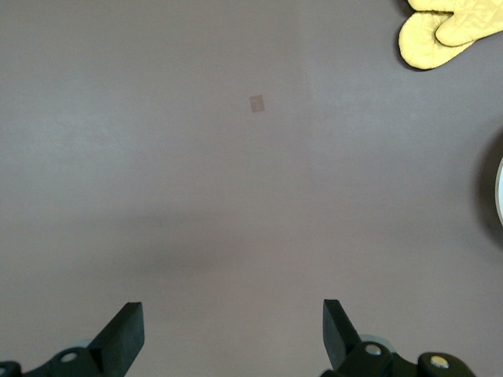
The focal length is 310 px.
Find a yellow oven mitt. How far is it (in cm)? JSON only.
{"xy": [423, 53], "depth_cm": 52.0}
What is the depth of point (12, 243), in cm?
60.6
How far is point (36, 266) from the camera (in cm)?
61.1
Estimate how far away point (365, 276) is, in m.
0.591
